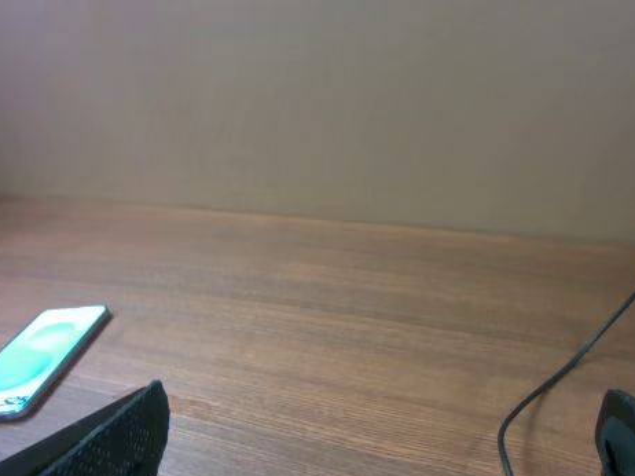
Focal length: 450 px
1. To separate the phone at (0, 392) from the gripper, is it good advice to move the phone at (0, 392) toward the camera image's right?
no
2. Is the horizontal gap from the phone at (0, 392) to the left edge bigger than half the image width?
no
